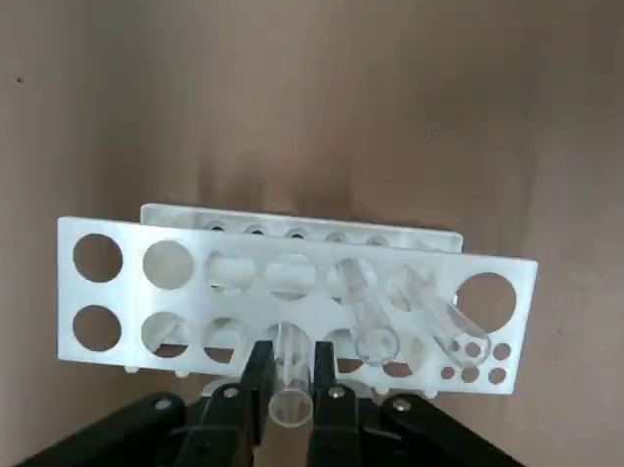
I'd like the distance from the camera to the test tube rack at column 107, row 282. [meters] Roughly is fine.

0.18 m

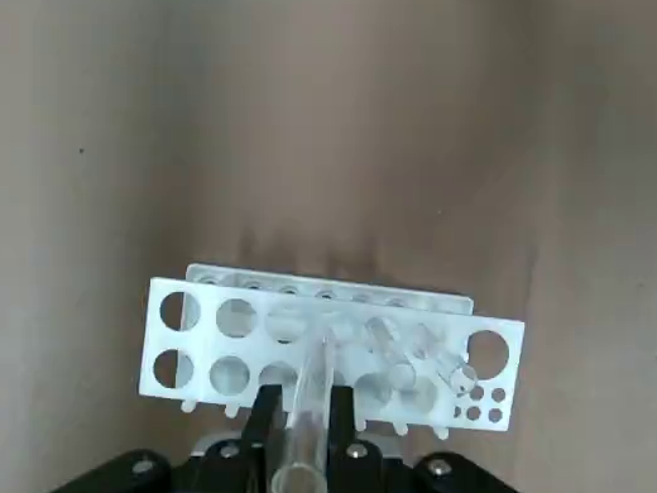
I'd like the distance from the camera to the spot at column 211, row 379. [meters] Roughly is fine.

0.28 m

